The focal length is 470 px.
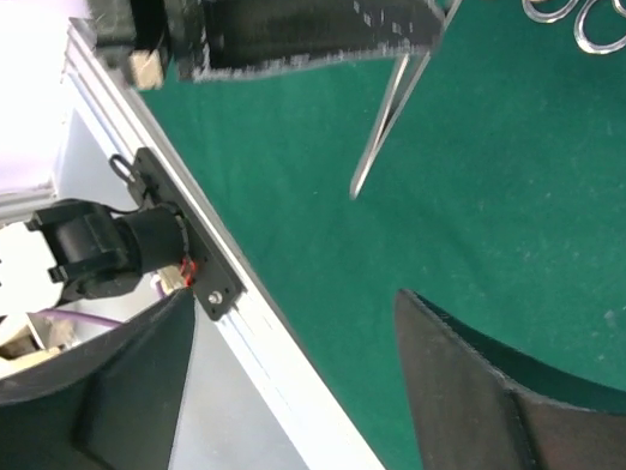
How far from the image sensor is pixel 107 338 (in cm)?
9.9

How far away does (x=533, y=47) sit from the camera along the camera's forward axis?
0.238 metres

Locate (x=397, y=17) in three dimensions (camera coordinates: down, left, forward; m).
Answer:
(-0.068, -0.026, 0.148)

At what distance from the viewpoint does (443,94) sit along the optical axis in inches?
10.81

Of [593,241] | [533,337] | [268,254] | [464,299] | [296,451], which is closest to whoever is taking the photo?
[593,241]

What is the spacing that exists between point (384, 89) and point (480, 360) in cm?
24.1

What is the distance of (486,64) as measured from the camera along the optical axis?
0.835 ft

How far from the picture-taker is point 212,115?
0.419 metres

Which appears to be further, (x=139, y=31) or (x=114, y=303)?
(x=114, y=303)

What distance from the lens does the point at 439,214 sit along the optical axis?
295mm

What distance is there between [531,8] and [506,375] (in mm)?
217

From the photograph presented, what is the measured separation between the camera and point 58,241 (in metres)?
0.377

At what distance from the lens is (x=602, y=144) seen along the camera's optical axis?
0.749 feet

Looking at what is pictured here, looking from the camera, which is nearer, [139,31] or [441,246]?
[139,31]

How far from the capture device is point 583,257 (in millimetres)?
246

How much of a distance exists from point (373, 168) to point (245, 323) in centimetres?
22.6

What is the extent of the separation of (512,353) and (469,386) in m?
0.014

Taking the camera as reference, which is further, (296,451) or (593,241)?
(296,451)

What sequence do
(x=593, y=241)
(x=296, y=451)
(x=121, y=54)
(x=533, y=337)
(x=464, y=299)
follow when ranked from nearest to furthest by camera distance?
(x=121, y=54)
(x=593, y=241)
(x=533, y=337)
(x=464, y=299)
(x=296, y=451)

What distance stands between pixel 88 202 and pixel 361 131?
251 millimetres

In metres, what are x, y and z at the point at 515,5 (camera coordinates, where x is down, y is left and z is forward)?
(-0.115, -0.101, 0.238)

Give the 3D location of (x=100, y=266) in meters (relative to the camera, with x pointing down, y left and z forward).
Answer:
(0.026, 0.177, 0.386)
